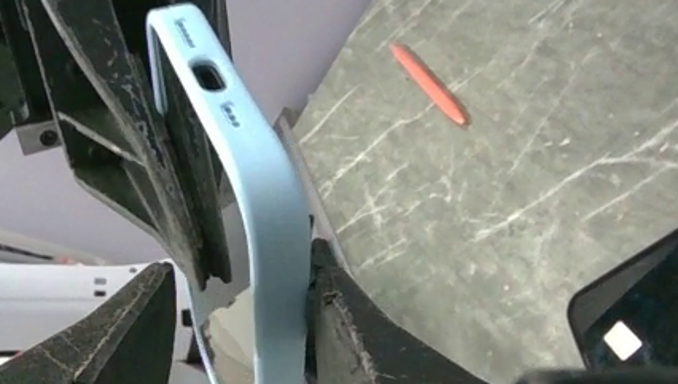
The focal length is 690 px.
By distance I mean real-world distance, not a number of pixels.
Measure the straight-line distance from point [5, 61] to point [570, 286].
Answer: 33.7 centimetres.
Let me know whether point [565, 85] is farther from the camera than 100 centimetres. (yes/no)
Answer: No.
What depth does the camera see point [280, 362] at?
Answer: 14.7 centimetres.
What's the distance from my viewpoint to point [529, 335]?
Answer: 44.6 centimetres.
